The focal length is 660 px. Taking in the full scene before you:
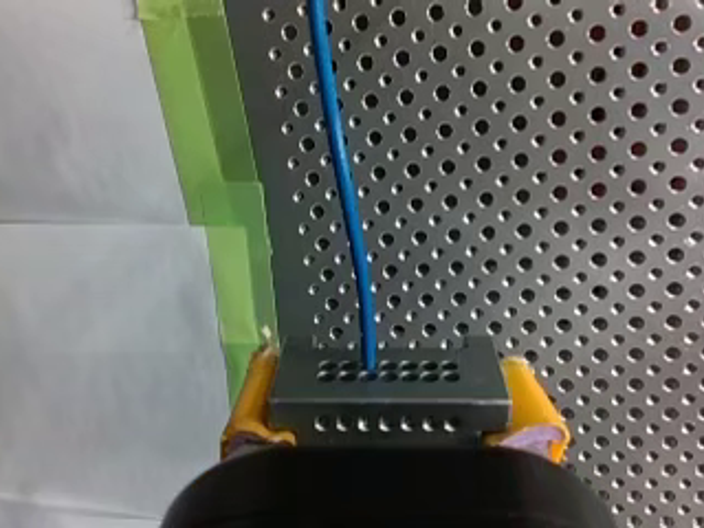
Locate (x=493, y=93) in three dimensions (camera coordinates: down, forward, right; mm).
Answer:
(-91, 355, 76)

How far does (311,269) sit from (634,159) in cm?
19.6

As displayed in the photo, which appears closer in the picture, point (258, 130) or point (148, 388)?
point (258, 130)

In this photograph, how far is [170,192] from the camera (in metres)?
0.42

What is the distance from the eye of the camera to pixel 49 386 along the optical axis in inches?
19.92

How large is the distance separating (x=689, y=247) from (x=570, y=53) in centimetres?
12.4

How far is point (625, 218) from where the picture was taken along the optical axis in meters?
0.36

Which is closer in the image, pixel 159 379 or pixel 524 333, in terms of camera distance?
pixel 524 333

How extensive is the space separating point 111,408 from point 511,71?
1.199 ft

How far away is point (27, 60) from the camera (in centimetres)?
41.0

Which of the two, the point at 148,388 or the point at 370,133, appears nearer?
the point at 370,133

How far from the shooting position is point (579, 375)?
0.40 meters

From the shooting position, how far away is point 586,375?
15.63 inches

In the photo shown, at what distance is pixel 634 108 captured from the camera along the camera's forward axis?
34.7 cm

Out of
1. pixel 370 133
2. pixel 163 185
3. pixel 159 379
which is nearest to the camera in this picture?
pixel 370 133

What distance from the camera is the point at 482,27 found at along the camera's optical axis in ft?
1.14

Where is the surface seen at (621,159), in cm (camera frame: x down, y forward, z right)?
(-5.6, 35.2, 14.4)

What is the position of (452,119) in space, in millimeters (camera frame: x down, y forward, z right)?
(-79, 364, 55)

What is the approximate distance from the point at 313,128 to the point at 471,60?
96 mm

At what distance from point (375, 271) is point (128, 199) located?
0.533ft

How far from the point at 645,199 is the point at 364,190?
0.515 ft

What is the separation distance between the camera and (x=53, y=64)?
407mm

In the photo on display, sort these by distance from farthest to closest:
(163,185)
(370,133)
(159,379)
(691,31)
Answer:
1. (159,379)
2. (163,185)
3. (370,133)
4. (691,31)
